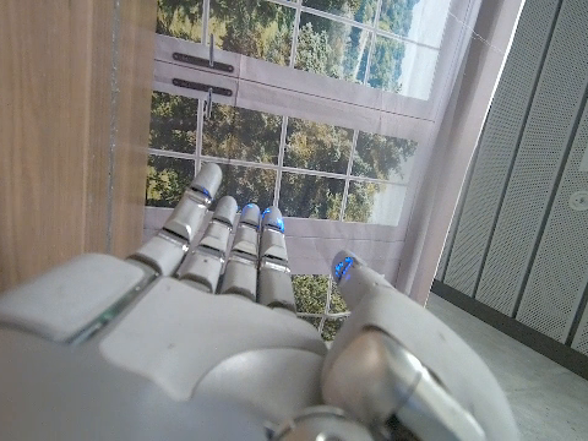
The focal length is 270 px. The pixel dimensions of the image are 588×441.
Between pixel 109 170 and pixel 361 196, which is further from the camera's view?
pixel 361 196

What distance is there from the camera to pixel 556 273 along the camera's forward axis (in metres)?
1.153

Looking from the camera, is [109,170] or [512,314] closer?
[109,170]

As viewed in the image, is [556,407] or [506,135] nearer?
[556,407]

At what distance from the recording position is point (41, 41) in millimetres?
183

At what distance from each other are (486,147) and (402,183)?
0.985 m

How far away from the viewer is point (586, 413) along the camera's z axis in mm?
847

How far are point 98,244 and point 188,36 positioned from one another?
1.481 ft

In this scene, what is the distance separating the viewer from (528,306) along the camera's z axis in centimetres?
122.7

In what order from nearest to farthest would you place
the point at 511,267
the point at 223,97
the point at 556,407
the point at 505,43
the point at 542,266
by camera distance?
the point at 223,97
the point at 505,43
the point at 556,407
the point at 542,266
the point at 511,267

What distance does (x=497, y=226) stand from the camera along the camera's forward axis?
1386 mm

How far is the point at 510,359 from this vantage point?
1073mm

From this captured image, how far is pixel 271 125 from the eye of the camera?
0.662 metres

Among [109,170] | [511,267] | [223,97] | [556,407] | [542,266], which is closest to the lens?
[109,170]

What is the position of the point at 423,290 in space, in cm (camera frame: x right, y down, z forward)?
(42.2, 21.6, 91.6)

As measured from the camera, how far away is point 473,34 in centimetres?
77.1

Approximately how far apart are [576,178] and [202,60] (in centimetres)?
142.0

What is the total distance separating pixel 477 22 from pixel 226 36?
662 millimetres

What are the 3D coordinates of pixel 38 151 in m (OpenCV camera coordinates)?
(-0.182, -0.045, 0.188)

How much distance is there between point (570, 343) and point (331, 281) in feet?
3.348

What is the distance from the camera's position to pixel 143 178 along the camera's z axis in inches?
22.15

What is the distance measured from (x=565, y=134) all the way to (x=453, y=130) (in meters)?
0.756

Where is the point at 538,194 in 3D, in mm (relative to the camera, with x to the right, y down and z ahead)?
(1055, -102, 1246)
